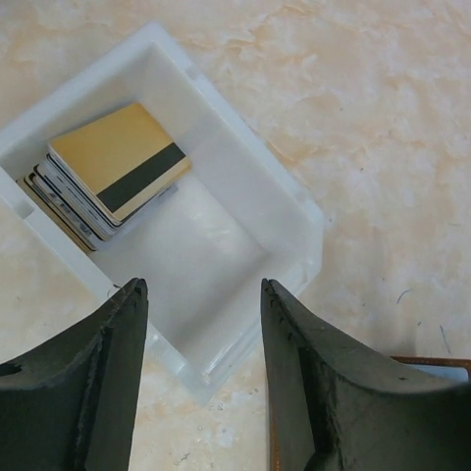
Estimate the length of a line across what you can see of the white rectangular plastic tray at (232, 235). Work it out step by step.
Physical span ≈ 11.7 cm
Edges: (84, 282), (246, 127)
Span in pixels = √((246 - 84)² + (282 - 127)²) = 224 px
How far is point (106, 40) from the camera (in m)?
0.294
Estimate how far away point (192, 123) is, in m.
0.248
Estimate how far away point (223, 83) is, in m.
0.317
